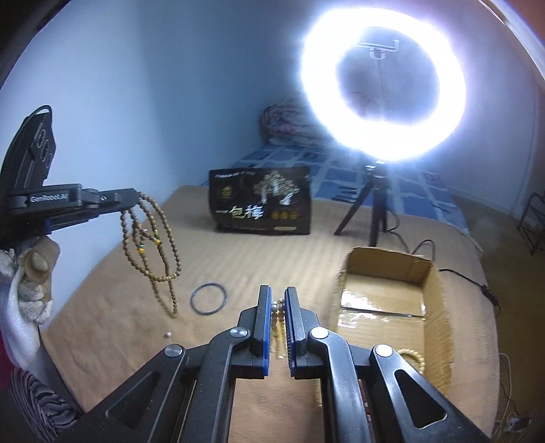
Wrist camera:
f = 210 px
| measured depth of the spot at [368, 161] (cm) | 33.6 |
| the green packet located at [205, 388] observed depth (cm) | Not in the image |
